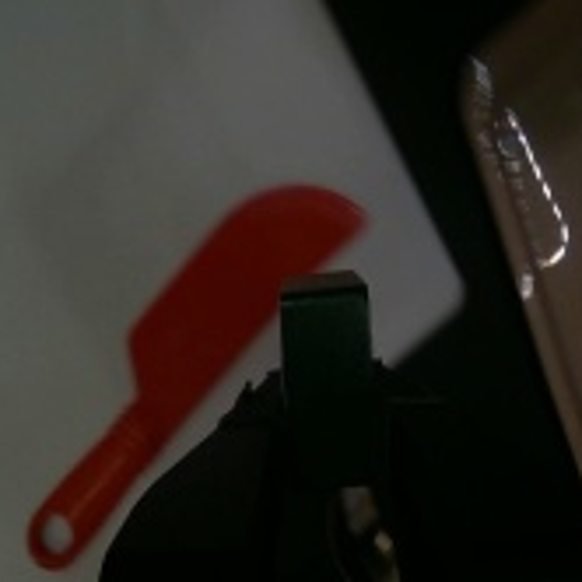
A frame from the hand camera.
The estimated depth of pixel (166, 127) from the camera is 245 mm.
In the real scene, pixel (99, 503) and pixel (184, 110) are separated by 148 mm, point to point.
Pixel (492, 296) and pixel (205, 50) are 149 mm apart.
